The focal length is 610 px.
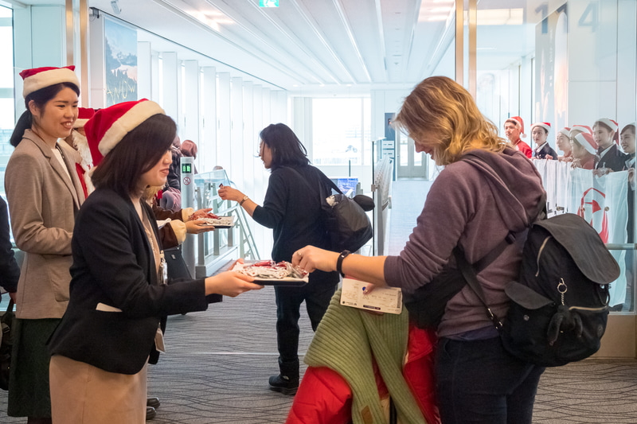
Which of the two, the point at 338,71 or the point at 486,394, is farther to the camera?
the point at 338,71

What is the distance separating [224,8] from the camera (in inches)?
297

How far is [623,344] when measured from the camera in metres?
4.40

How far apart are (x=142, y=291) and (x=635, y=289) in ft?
13.2

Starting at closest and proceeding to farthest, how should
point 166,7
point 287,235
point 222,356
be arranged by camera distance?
point 287,235 < point 222,356 < point 166,7

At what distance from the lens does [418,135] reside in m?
1.71

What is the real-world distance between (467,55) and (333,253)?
2.90 metres

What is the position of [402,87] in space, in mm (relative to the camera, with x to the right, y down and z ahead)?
(2832, -4215, 20531)

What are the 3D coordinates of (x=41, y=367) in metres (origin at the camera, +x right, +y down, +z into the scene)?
(-1.12, 0.63, 2.47)

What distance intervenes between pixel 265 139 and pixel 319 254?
181cm

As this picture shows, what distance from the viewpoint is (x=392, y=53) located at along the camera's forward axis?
12.6 m

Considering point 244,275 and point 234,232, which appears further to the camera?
point 234,232

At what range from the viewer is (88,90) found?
4617 millimetres

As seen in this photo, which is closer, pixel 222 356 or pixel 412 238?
pixel 412 238

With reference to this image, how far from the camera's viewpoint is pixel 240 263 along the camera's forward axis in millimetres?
2041

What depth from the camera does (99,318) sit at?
5.36ft

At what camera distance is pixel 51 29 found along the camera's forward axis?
4809 mm

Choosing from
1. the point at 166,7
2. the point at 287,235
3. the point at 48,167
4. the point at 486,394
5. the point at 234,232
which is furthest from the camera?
the point at 234,232

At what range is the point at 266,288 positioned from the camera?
7.42 m

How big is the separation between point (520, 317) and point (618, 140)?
3.45 m

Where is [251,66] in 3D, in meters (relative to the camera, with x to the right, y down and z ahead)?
(-1.43, -3.09, 12.91)

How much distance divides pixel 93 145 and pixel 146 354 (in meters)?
0.71

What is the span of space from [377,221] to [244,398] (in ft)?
6.70
